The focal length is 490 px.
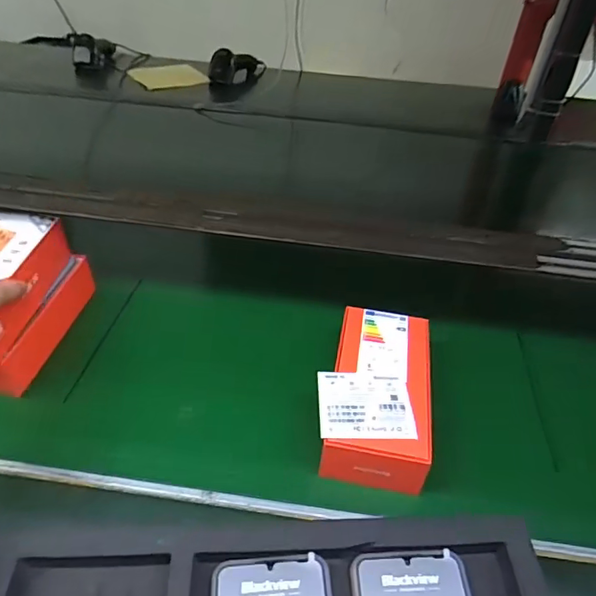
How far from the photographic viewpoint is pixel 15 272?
1.620ft

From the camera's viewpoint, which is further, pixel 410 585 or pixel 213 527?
pixel 213 527

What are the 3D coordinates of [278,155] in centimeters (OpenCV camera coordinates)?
(-5.3, -38.2, 131.1)

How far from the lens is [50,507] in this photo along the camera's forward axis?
0.410 metres

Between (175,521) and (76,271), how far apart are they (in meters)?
0.323

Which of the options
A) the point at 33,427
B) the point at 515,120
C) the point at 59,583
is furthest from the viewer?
the point at 515,120

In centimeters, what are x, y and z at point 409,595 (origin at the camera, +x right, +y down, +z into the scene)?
(7.4, 19.9, 32.7)

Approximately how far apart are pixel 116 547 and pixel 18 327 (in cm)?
25.5

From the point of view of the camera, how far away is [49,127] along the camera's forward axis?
4.547ft

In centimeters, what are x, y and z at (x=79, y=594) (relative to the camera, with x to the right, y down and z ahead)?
(-14.8, 20.0, 33.1)

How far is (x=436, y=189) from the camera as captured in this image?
1.474 m

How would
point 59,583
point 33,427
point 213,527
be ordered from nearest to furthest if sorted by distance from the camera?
point 59,583 → point 213,527 → point 33,427

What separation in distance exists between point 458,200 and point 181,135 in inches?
31.18

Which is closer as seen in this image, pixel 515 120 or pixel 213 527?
pixel 213 527

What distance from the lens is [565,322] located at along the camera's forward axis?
733mm

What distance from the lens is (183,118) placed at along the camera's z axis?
1198mm

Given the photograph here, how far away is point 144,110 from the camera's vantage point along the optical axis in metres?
1.238

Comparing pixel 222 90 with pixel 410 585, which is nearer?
pixel 410 585

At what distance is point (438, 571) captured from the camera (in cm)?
33.9

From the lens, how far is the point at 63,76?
1331mm

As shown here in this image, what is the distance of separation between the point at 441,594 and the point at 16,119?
5.012 ft

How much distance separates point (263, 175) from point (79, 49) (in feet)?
1.942

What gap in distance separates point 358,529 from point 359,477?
0.061 m
